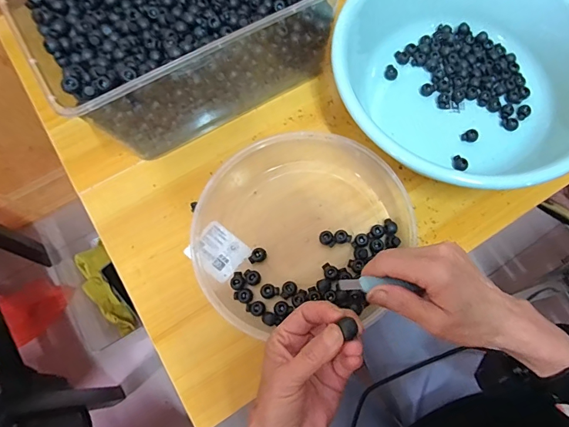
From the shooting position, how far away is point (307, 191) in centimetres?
48.7

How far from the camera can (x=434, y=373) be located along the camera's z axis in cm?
47.2

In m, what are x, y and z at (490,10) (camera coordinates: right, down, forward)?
(0.261, -0.257, 0.499)

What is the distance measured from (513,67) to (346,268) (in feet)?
1.121

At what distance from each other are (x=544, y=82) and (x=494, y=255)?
1.765 ft

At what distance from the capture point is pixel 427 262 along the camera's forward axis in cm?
29.1

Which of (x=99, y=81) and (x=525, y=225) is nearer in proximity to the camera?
(x=99, y=81)

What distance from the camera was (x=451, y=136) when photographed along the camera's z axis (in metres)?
0.492

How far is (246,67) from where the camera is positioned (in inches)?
17.88

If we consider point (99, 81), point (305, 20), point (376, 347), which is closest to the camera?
point (99, 81)

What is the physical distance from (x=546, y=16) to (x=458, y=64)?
0.361 feet

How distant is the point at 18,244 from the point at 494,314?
0.896m

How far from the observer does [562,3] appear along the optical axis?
440mm

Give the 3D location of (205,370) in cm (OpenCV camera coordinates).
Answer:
(-7.8, 16.2, 44.0)

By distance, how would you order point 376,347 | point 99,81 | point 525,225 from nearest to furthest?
point 99,81, point 376,347, point 525,225

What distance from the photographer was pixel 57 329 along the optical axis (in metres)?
1.004

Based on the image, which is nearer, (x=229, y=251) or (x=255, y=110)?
(x=229, y=251)

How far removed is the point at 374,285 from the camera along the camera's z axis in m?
0.298

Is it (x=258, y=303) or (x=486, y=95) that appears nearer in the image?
(x=258, y=303)

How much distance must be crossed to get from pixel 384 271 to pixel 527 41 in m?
0.395

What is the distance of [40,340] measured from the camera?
0.976m

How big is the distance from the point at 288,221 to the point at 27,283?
0.761 metres

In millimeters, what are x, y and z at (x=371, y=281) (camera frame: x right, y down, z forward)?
(66, 50, 303)
